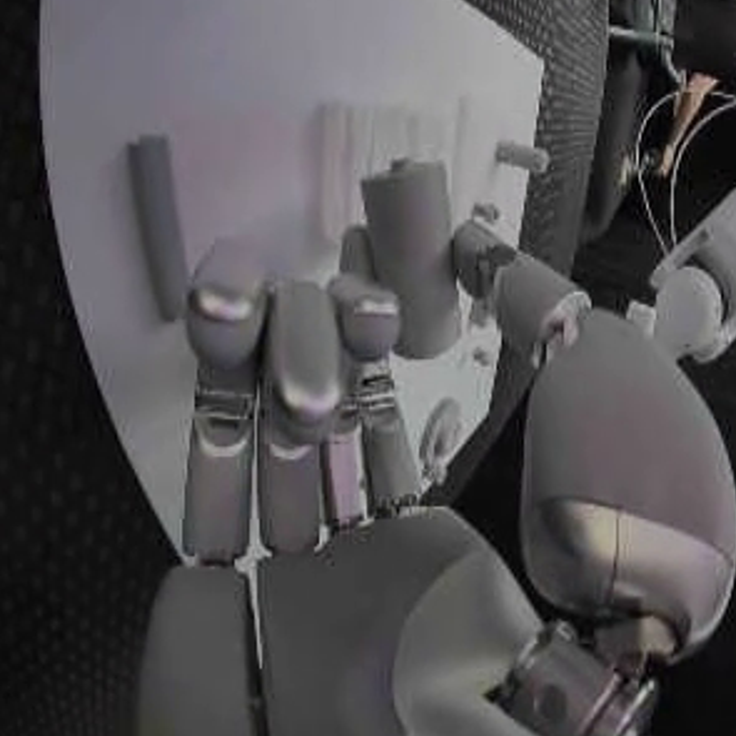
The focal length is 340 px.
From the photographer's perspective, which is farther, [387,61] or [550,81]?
[550,81]

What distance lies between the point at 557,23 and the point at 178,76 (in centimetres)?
40.1

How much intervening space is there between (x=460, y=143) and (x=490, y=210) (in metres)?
0.048

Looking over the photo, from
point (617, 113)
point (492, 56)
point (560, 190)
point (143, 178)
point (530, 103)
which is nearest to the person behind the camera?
point (143, 178)

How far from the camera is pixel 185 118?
10.0 centimetres

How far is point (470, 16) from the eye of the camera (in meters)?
0.171

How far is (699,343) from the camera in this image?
0.228 metres

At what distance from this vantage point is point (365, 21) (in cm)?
12.9

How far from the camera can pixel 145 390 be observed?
126 millimetres

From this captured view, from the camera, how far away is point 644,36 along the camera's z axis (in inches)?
23.22

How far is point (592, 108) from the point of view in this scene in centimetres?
43.2

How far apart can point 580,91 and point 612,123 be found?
95.0 cm

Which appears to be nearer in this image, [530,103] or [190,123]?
[190,123]

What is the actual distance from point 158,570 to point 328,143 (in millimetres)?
196

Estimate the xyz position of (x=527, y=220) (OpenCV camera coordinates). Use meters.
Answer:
(0.194, -0.144, 0.359)

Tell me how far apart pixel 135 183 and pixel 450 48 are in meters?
0.192

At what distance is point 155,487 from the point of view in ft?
0.463

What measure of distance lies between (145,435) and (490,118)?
0.284m

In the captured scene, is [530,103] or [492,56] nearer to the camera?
[492,56]

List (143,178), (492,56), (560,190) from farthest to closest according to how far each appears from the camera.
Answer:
1. (560,190)
2. (492,56)
3. (143,178)

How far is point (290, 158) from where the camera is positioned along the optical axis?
13.5 cm

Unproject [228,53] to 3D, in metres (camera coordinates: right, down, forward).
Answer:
(-0.058, -0.092, 0.100)

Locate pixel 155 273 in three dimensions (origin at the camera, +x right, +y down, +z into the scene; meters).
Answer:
(-0.077, -0.024, 0.106)
